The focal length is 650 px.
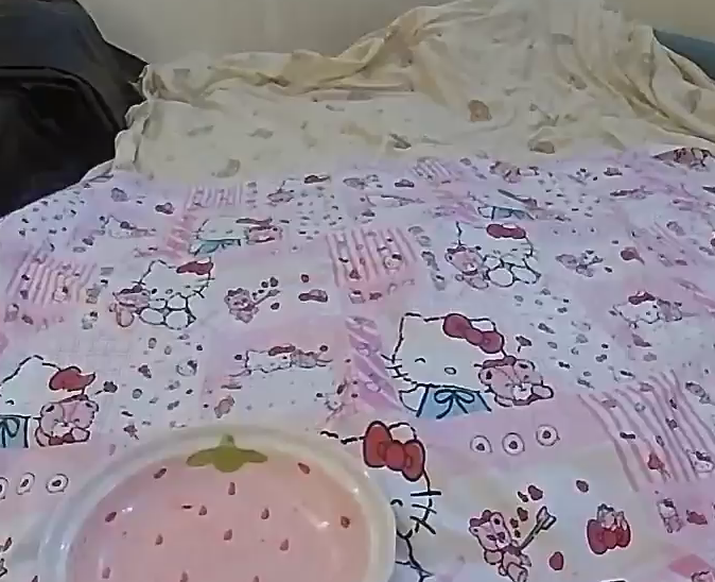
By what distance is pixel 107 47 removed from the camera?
1398 mm

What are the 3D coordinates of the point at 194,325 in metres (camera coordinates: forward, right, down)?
(0.569, -0.144, 0.029)

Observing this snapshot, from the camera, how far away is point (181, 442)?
1.330 ft

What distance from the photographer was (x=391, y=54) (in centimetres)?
148.7

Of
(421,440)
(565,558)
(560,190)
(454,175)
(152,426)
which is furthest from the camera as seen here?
(454,175)

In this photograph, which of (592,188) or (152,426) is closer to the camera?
(152,426)

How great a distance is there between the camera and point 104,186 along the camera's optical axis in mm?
859

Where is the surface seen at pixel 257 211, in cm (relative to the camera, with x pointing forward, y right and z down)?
(83.6, -12.8, -10.4)

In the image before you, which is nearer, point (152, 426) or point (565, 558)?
point (565, 558)

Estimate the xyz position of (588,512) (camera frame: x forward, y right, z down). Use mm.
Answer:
(347, 136, 123)

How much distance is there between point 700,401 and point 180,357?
409 mm

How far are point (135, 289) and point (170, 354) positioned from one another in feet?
0.408

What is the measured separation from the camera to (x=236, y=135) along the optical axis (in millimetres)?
1223

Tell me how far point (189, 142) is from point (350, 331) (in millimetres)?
787

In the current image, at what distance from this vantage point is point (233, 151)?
1142 mm

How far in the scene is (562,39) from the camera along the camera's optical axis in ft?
4.708

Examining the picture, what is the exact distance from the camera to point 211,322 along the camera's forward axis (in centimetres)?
58.2

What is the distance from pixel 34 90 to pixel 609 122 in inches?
43.06

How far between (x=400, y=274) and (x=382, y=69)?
3.294 ft

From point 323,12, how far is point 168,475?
1.522 m

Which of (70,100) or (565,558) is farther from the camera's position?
(70,100)

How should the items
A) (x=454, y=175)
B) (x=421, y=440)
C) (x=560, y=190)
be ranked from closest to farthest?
(x=421, y=440) → (x=560, y=190) → (x=454, y=175)

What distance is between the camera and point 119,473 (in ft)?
1.249
